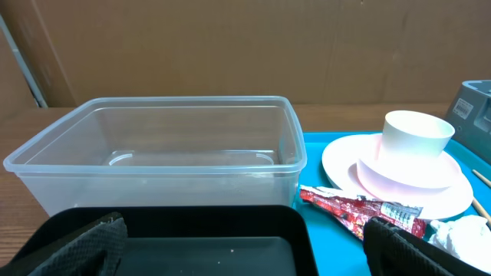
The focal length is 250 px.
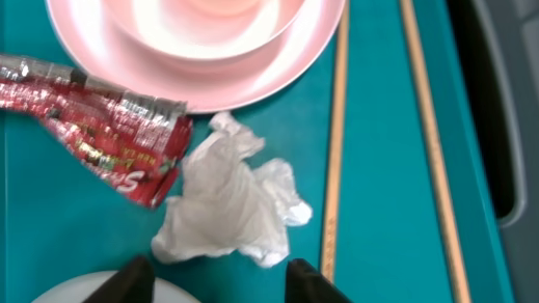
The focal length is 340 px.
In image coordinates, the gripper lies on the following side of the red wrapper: right.
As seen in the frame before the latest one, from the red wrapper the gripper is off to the left.
